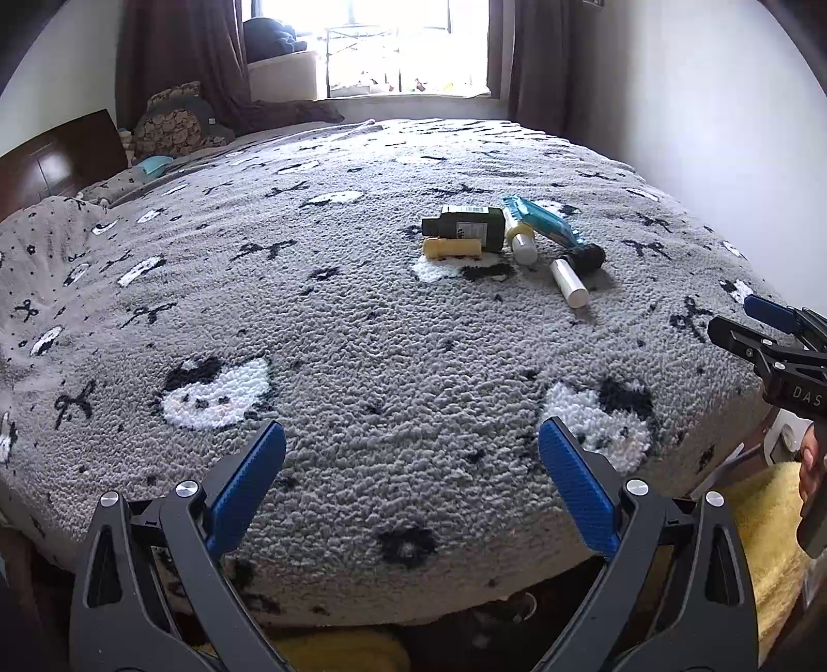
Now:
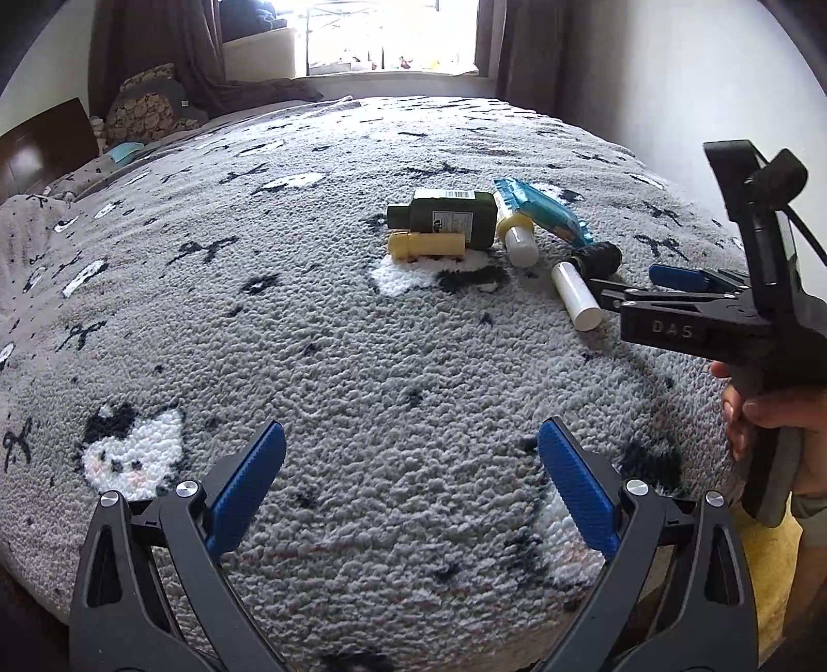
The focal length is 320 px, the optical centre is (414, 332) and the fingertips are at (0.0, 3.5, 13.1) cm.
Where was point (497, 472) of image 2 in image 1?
[508, 389]
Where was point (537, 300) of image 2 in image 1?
[536, 287]
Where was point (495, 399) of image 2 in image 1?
[505, 346]
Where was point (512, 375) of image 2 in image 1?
[517, 333]
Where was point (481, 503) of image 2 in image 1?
[498, 409]
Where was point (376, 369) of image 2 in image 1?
[420, 327]
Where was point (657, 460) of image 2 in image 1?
[630, 393]
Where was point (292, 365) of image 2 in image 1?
[359, 325]
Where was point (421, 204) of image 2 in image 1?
[447, 217]
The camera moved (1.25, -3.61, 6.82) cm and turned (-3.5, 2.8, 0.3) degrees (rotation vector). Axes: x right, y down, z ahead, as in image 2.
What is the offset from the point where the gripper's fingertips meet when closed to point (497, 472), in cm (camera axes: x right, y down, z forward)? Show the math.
Same point in image 1: (508, 389)
Lens distortion: too large to triangulate
Depth by eye ≈ 12.3 cm
Right of the camera ≈ 3.5 cm
Down from the camera ≈ 5.9 cm
From the fingertips = (right, down, depth) - fingertips = (3.5, 5.9, 12.3) - (0.0, 3.5, 13.1) = (3.5, 2.4, -0.8) cm
Between the fingers? no
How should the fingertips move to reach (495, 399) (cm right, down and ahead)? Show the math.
Same point in image 1: (505, 346)
Lens distortion: small
With the camera's turn undone = (505, 346) rotated by (3.5, -2.8, -0.3) degrees = (488, 326)
Shift in y = 326 - 399 = -73 px
Pixels from centre = 326 - 332 = -6 px
Depth = (focal length × move down - pixels from centre × move ahead) / shift = (320 × (-3.61) - (-6) × 6.82) / (-73) = (-1155.2 - (-40.92)) / (-73) = -1114.28 / (-73) = 15.3 cm
Right of the camera ≈ 4.0 cm
Down from the camera ≈ 3.3 cm
From the fingertips = (right, down, depth) - fingertips = (4.0, 3.3, 15.3) - (0.0, 3.5, 13.1) = (4.0, -0.2, 2.2) cm
Between the fingers? no
